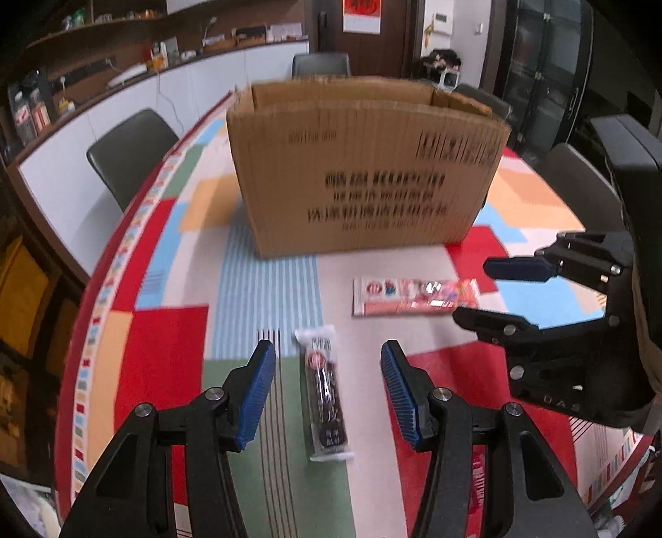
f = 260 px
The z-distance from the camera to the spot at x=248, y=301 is 22.7 centimetres.
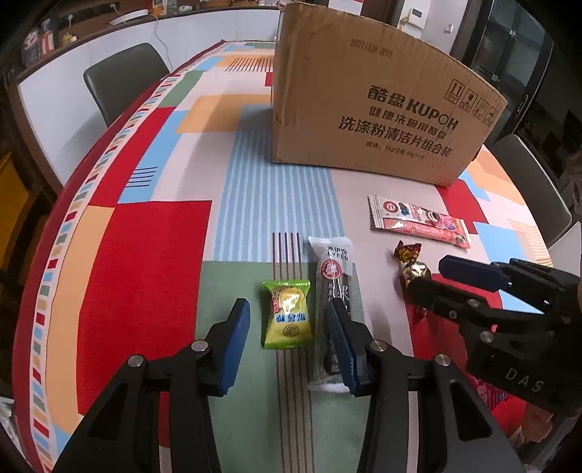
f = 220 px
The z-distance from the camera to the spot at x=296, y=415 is 10.4 centimetres.
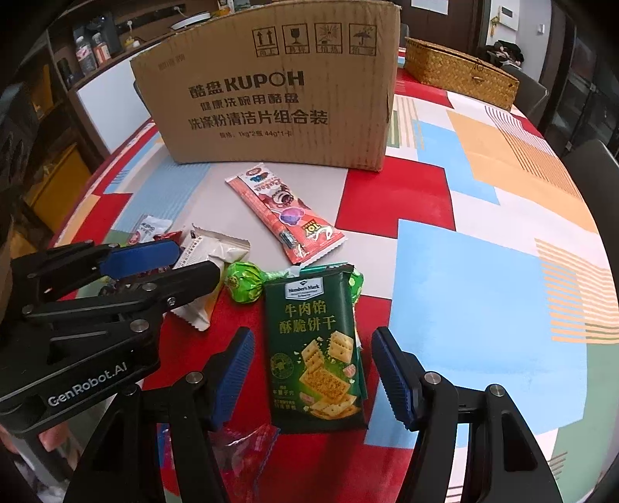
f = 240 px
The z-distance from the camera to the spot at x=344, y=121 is 15.6 centimetres.
